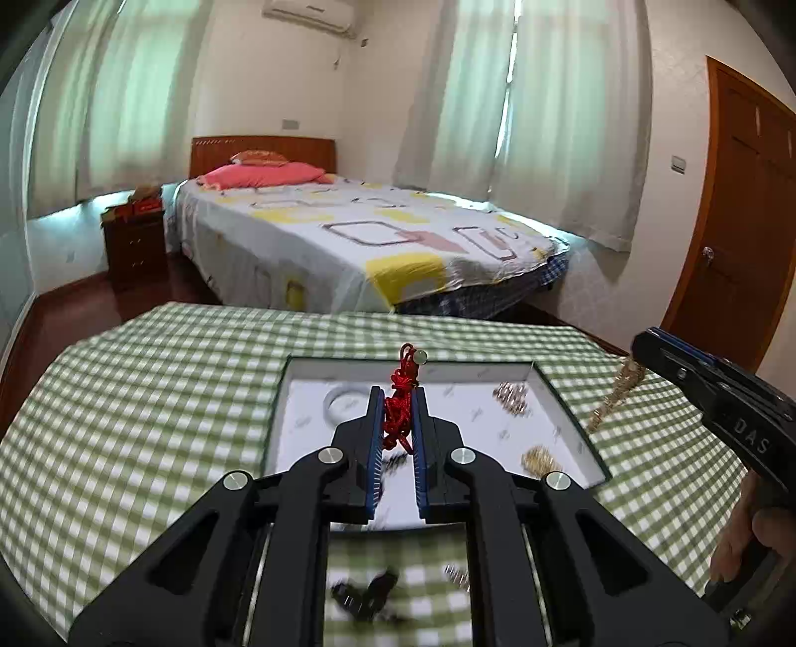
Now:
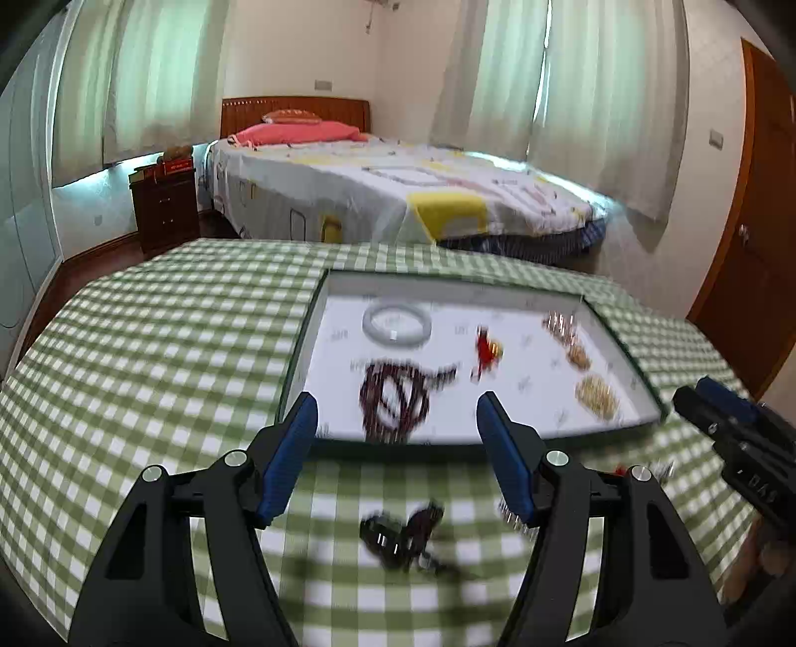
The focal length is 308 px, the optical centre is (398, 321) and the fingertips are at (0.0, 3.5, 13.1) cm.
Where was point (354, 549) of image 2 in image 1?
[327, 607]
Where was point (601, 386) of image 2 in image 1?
[544, 457]
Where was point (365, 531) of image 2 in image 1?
[335, 595]
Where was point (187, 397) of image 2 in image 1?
[175, 482]
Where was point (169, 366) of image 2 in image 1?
[154, 450]
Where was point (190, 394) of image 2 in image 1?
[177, 479]
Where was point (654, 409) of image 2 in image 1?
[600, 471]
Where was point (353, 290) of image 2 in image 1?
[314, 375]
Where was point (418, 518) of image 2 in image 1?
[377, 583]
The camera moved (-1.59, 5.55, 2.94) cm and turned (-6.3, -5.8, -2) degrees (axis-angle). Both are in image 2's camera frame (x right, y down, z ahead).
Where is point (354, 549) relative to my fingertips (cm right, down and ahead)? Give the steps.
In image 1: (327, 607)
Lens distortion: too large to triangulate
Depth ≈ 13.8 cm
Right of the camera ≈ -2.5 cm
Down from the camera ≈ 12.9 cm
From the fingertips = (right, down, depth) − fingertips = (-2.5, 12.9, 13.8) − (0.0, 3.5, 13.1) = (-2.5, 9.4, 0.7) cm
Would the fingertips close on that exact spot? no
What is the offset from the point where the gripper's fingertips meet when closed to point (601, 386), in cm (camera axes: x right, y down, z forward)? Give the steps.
In image 1: (544, 457)
Lens distortion: too large to triangulate
Depth ≈ 23.7 cm
Right of the camera ≈ 19.0 cm
Down from the camera ≈ 6.1 cm
From the fingertips = (right, down, depth) − fingertips = (19.0, 6.1, 23.7) − (0.0, 3.5, 13.1) = (19.0, 2.6, 10.6) cm
Would the fingertips close on that exact spot? no
